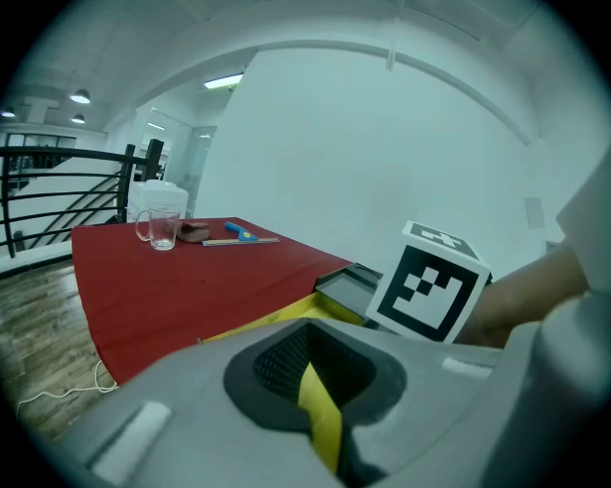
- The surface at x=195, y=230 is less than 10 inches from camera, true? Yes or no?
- no
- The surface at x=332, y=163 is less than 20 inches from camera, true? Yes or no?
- no
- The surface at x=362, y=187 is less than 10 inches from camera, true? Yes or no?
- no
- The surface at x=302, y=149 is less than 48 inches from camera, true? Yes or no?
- yes
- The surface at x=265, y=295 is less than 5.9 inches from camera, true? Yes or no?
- no
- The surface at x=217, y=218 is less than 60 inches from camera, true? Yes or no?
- yes
